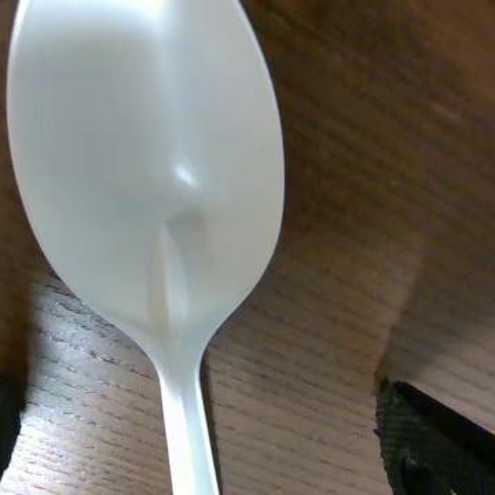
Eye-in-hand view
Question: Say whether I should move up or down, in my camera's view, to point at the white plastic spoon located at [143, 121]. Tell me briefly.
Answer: Head up to aim at the white plastic spoon located at [143, 121].

